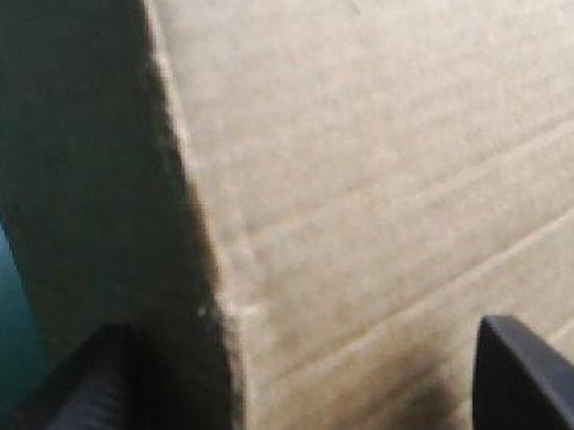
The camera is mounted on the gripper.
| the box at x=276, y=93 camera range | 10.6 centimetres |
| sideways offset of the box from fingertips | left: 0.5 centimetres |
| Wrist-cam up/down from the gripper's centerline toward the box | up |
